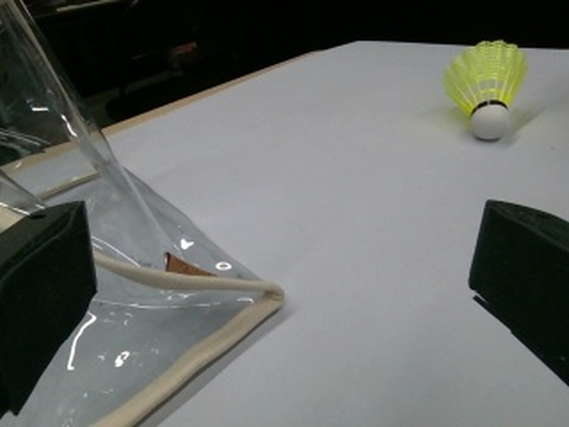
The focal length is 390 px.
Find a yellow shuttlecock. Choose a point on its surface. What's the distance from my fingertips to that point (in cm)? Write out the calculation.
Where the fingertips would meet: pixel (289, 239), depth ≈ 11.4 cm
Yellow shuttlecock: pixel (484, 73), depth ≈ 31.4 cm
Forward = object depth − fingertip depth = 31.4 − 11.4 = 20.0 cm
Right of the fingertips ≈ 17.7 cm
Down from the fingertips ≈ -12.2 cm
Distance = √(forward² + right² + down²) = √(20.0² + 17.7² + (-12.2)²) = 29.4 cm
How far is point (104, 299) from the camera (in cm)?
20.9
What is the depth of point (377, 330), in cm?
17.3
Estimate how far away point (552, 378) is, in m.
0.146
